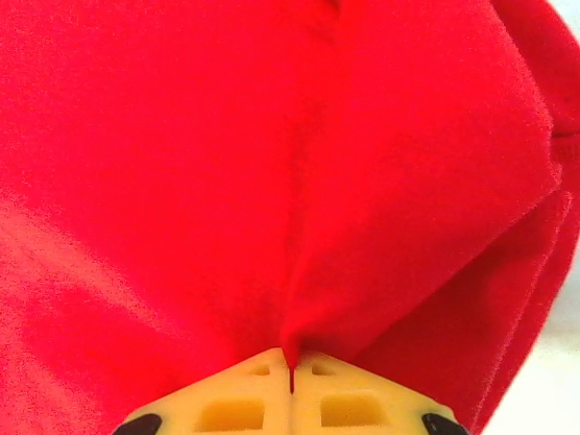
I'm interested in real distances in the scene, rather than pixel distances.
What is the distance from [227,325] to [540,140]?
0.323 feet

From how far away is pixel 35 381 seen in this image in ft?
0.48

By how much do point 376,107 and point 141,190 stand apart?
0.238ft

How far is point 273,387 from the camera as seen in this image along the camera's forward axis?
0.237ft

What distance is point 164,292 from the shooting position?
122 millimetres

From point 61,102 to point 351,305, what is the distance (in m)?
0.11

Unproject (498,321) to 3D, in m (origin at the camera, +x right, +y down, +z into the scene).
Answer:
(0.057, 0.028, 0.112)

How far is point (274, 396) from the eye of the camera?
0.07 m

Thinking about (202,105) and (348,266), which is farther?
(202,105)

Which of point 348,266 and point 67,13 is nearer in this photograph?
point 348,266

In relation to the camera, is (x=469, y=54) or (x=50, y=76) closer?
(x=469, y=54)

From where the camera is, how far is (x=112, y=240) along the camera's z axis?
0.13 m

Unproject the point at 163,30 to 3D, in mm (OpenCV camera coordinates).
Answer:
(-37, -55, 120)

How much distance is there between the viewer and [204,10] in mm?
119

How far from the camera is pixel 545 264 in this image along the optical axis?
4.75 inches

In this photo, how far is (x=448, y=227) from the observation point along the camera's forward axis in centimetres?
10.3

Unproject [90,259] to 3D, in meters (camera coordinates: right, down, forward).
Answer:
(-0.063, 0.013, 0.128)

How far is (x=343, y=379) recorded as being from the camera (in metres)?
0.07

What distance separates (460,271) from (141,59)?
0.364ft

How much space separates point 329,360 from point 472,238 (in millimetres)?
50

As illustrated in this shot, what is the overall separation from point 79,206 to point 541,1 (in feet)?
0.49
